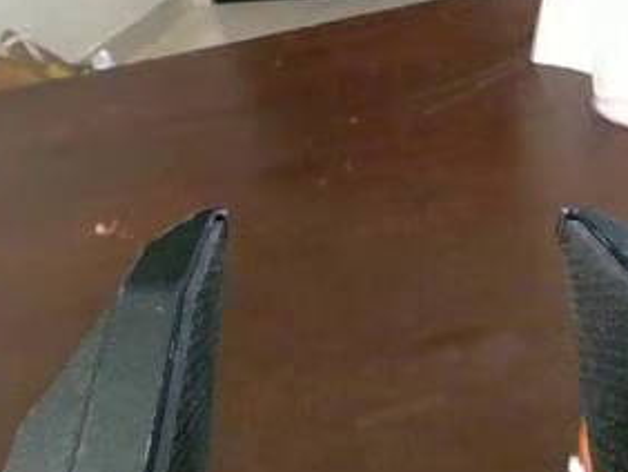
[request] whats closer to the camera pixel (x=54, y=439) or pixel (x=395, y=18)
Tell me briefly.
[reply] Of pixel (x=54, y=439) and pixel (x=395, y=18), nearest the camera position is pixel (x=54, y=439).
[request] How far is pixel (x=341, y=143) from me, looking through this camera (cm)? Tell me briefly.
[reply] The z-distance from the camera to pixel (x=341, y=143) is 50.2 centimeters.
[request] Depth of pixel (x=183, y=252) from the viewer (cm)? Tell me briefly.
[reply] Looking through the camera, pixel (x=183, y=252) is about 9.3 centimeters away.
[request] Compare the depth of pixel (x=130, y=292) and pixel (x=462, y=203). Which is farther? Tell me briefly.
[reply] Looking at pixel (x=130, y=292) and pixel (x=462, y=203), the one further back is pixel (x=462, y=203).
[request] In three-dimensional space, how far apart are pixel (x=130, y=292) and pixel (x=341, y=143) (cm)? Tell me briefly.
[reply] From pixel (x=130, y=292) to pixel (x=341, y=143) it is 42.0 centimeters.
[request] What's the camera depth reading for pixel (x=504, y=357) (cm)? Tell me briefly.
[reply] The distance from the camera to pixel (x=504, y=357) is 33.0 centimeters.
